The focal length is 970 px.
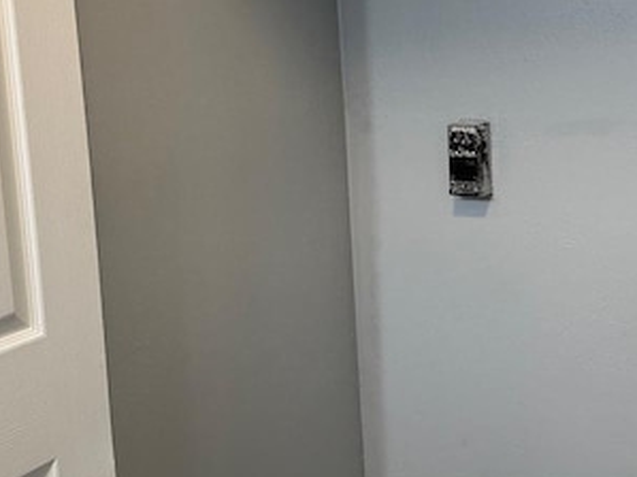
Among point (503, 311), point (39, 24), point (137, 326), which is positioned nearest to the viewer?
point (39, 24)

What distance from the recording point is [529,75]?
1.84 meters

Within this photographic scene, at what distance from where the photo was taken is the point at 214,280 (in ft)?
6.01

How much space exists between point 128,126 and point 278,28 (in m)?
0.45

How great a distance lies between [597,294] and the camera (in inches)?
72.6

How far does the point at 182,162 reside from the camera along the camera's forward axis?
68.5 inches

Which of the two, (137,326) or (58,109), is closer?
(58,109)

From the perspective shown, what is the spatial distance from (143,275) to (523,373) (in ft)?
2.64

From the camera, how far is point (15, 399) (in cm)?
134

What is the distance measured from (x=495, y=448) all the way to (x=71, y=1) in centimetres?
126

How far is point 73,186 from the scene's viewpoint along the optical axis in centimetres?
140

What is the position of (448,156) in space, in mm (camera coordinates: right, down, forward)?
(268, -169, 1974)

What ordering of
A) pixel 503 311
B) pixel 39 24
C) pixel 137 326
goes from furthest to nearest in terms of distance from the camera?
pixel 503 311 → pixel 137 326 → pixel 39 24

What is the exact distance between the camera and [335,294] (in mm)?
2150

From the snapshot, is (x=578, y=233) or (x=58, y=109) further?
(x=578, y=233)

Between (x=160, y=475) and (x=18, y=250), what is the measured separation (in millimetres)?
585

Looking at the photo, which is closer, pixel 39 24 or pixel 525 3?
pixel 39 24

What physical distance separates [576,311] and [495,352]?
0.21m

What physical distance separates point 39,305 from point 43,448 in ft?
0.65

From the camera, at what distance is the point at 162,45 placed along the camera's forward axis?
1677 millimetres

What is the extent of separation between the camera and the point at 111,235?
161 centimetres

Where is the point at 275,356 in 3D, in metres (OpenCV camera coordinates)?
(-0.09, 0.24, 2.00)

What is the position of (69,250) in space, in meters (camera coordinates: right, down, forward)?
(-0.35, 0.02, 1.41)
